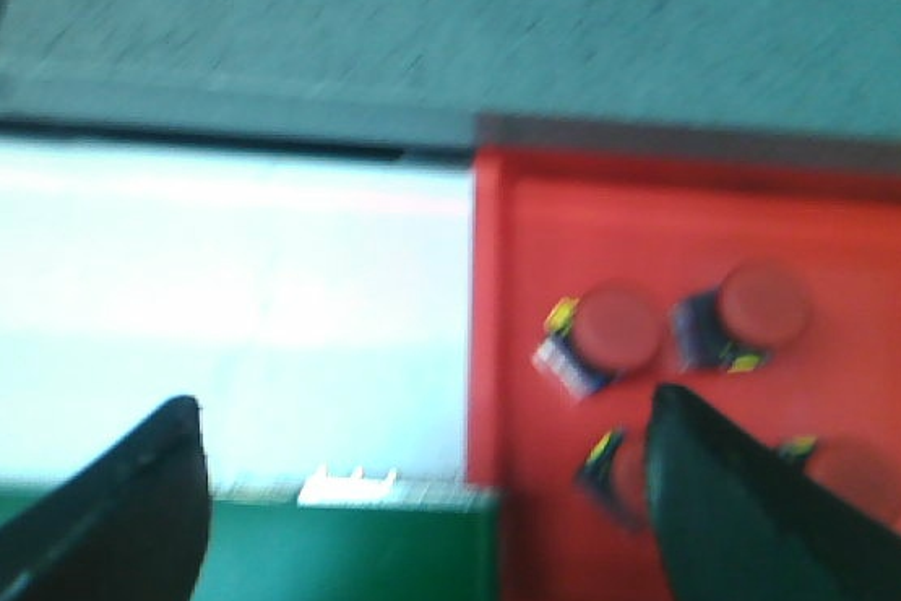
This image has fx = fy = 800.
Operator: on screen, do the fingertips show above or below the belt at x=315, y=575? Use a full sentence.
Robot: In the photo, the fingertips are above the belt at x=315, y=575.
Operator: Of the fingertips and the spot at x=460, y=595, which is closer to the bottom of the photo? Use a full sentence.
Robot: The spot at x=460, y=595 is nearer the bottom of the photo than the fingertips.
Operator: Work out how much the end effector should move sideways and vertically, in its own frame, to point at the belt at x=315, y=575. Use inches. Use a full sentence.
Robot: The alignment correction needed for the belt at x=315, y=575 in gripper coordinates is 1.7in to the left and 6.1in down.
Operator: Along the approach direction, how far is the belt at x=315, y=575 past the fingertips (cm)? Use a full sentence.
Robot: Counting only the direction the gripper points, the belt at x=315, y=575 is ahead of the jaw tips by 14.0cm.
